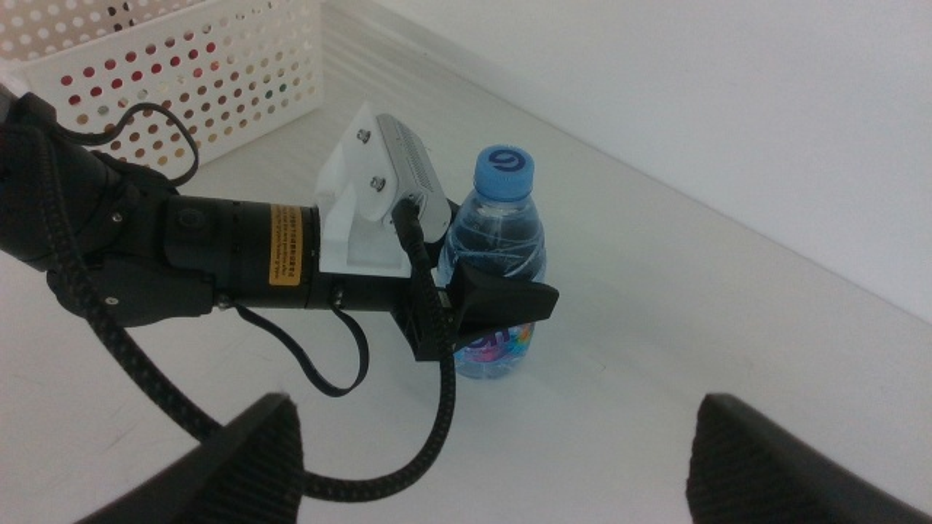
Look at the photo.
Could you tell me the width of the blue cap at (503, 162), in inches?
Roughly 1.1in
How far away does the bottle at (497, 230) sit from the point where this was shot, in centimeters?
Roughly 34.2cm
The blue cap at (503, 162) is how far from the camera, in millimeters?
Roughly 333mm
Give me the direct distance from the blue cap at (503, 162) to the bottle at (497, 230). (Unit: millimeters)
Roughly 36mm
